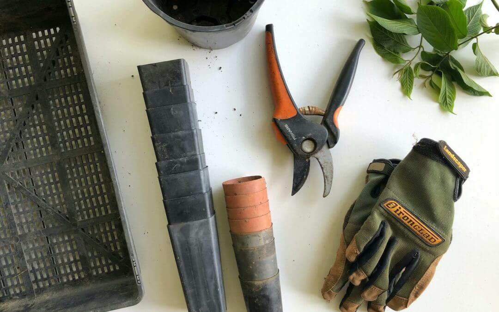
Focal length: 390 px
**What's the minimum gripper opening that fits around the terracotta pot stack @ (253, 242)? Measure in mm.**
About 47mm

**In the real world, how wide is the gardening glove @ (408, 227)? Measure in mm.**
About 98mm

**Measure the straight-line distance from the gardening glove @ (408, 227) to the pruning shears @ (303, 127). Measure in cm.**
About 16.8cm

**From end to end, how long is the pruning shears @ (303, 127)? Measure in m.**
About 0.211m

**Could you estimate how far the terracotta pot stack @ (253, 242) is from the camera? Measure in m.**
About 0.442m

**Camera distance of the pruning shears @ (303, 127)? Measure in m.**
About 0.455m

